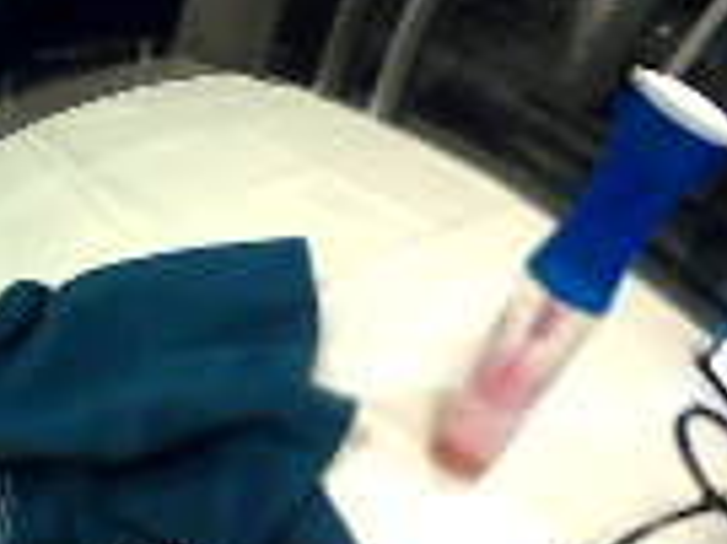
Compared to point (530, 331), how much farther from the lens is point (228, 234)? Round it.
9 inches
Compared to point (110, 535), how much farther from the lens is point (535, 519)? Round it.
2 inches
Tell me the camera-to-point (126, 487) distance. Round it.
8 inches
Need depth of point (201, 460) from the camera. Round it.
9 inches
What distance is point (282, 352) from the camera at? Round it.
12 inches
